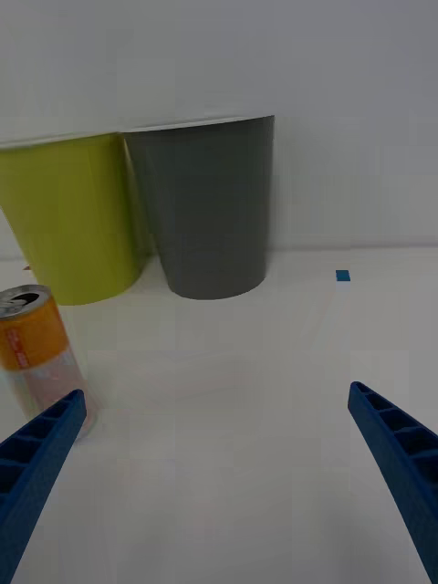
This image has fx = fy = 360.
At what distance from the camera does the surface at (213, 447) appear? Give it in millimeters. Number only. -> 292
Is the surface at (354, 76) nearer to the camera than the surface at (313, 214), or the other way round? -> surface at (354, 76)
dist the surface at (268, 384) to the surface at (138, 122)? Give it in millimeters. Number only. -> 462
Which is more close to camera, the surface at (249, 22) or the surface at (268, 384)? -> surface at (268, 384)
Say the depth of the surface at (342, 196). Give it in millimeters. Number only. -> 587
